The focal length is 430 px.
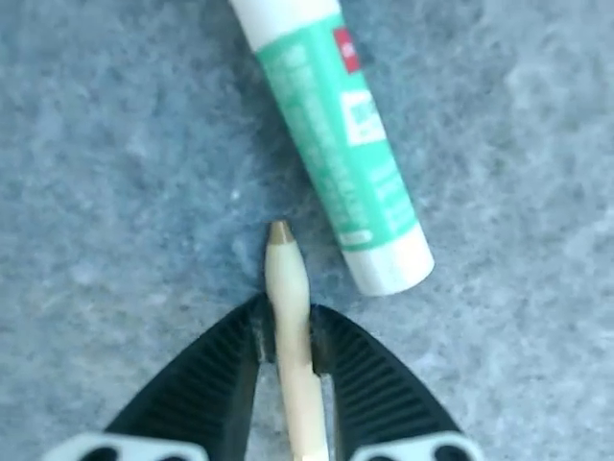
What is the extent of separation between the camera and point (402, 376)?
94mm

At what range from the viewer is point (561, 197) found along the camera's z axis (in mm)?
114

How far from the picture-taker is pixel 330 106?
0.09 meters

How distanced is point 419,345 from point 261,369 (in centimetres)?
4.5

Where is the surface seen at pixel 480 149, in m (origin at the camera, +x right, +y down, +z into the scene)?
(0.041, -0.021, 0.109)

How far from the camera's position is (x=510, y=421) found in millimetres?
134

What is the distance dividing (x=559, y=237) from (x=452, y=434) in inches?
2.62

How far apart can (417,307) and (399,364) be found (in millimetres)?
26

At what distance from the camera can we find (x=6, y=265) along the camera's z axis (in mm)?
110

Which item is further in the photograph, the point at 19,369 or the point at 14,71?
the point at 19,369

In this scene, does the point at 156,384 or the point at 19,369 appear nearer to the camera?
the point at 156,384

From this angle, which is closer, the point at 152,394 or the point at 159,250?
the point at 152,394

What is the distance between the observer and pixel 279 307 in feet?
0.36

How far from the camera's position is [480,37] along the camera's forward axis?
0.333ft

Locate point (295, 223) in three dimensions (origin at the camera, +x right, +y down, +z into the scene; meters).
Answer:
(-0.006, -0.002, 0.112)

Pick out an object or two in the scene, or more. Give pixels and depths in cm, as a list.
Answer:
- green-and-white glue stick [331, 133]: 9.0 cm
- pencil [284, 259]: 10.9 cm
- grey worktop [115, 143]: 10.3 cm

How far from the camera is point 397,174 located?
0.325 feet

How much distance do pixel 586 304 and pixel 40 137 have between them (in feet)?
0.49
